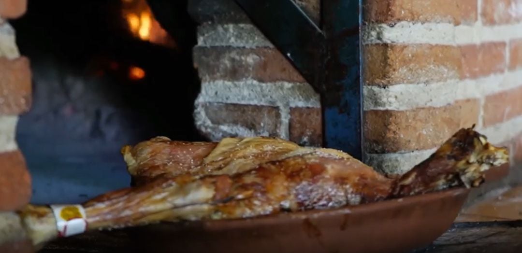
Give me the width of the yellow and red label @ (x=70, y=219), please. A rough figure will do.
about 0.03 metres
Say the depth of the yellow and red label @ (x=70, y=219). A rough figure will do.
about 0.89 metres
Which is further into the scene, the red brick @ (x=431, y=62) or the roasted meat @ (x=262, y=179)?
the red brick
